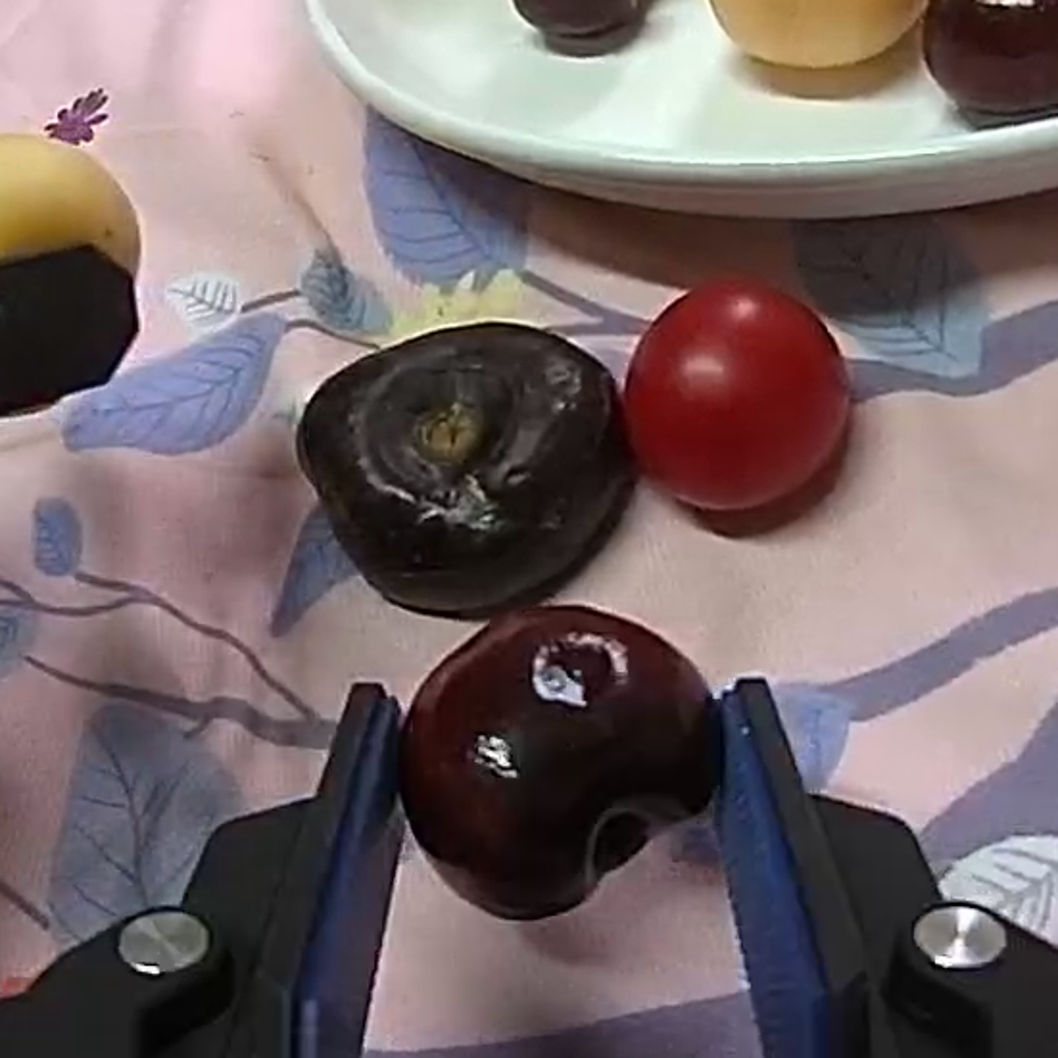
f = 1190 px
[request] How wide is the red tomato @ <736, 383> from the gripper's point of view?
[reply] around 3.2 cm
[request] How wide is the dark purple fruit @ <565, 728> from the gripper's point of view?
[reply] around 3.3 cm
[request] distance the dark purple fruit @ <565, 728> and the white oval plate @ <694, 104>
[reply] around 14.9 cm
